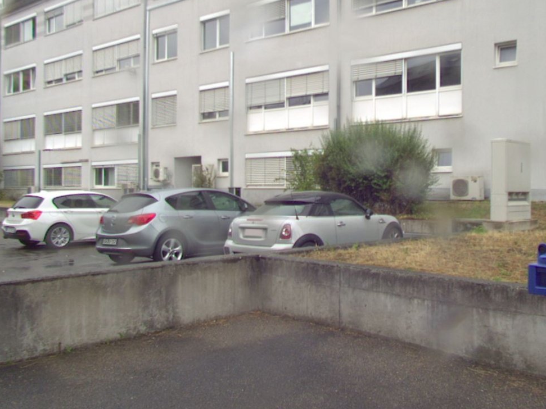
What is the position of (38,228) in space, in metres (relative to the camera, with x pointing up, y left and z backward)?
(-0.56, 5.66, -13.99)

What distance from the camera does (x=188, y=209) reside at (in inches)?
427

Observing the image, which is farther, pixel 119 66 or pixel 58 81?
pixel 58 81

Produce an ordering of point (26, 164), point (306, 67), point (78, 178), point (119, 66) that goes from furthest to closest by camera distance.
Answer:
1. point (26, 164)
2. point (78, 178)
3. point (119, 66)
4. point (306, 67)

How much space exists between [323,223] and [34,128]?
30.5 metres

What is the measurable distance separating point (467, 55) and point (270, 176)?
8.95 m

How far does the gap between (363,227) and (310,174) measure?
28.3 feet

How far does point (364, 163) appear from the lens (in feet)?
45.2

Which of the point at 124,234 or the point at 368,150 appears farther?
the point at 368,150

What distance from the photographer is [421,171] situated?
542 inches

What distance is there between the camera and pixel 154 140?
27.3 m

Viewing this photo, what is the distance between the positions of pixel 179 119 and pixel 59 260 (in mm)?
14459

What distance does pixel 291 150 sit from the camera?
18936 mm

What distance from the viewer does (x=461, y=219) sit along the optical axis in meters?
12.3

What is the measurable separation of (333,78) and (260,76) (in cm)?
363

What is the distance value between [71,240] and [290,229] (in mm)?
8118

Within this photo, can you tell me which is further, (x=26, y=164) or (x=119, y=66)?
(x=26, y=164)

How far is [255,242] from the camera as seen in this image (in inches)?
353

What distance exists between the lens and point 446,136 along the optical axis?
17.5 metres

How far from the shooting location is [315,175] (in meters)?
18.9

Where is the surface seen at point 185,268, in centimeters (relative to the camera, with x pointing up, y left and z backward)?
(-120, 166, -1099)

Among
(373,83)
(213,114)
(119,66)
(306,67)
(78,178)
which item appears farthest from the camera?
(78,178)

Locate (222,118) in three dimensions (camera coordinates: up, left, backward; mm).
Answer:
(4016, 2395, -26770)
